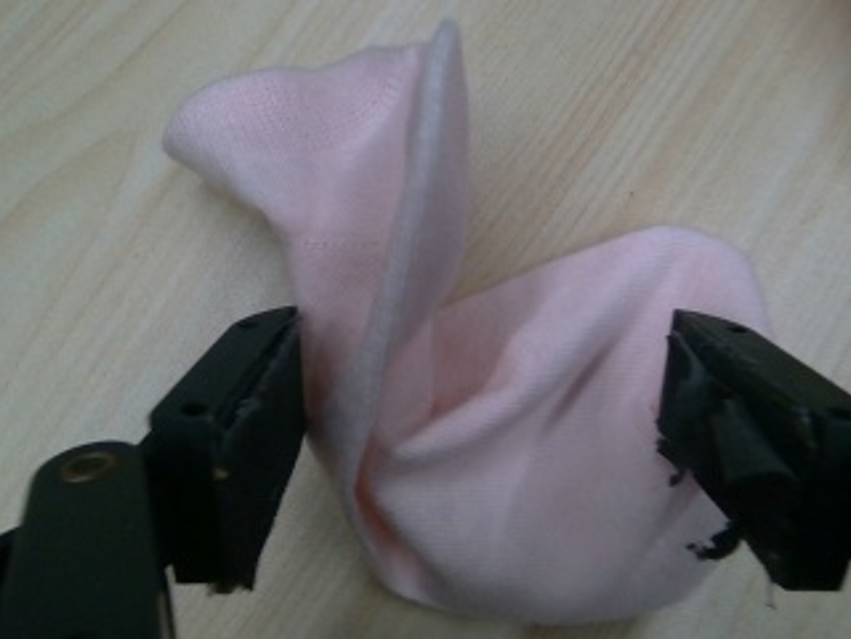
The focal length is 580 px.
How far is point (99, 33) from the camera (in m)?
0.141
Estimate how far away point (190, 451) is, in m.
0.064
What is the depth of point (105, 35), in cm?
14.1
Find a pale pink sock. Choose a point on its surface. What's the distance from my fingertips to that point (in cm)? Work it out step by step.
Where the fingertips would meet: at (485, 352), depth ~ 11.2 cm
Pale pink sock: at (482, 398), depth ~ 9.2 cm
Ahead = object depth - fingertip depth = 9.2 - 11.2 = -2.0 cm
Right of the fingertips ~ -0.2 cm
Down from the fingertips ~ 0.6 cm
Straight-line distance = sqrt(ahead**2 + right**2 + down**2) = sqrt((-2.0)**2 + (-0.2)**2 + 0.6**2) = 2.1 cm
